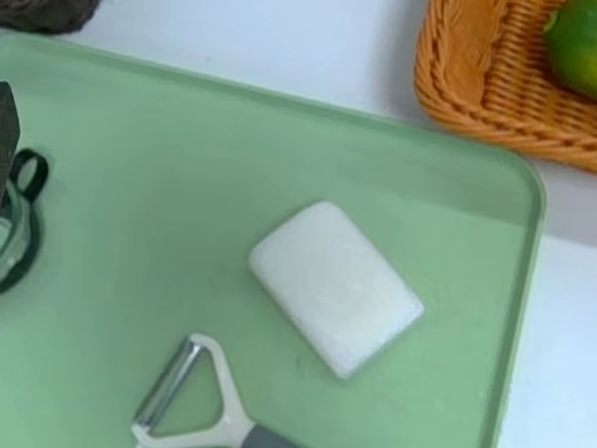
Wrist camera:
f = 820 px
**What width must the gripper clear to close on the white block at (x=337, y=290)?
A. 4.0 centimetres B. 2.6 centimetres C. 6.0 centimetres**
C

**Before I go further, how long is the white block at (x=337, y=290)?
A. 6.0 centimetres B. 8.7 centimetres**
B

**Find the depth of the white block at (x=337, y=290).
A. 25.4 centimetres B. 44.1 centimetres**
B

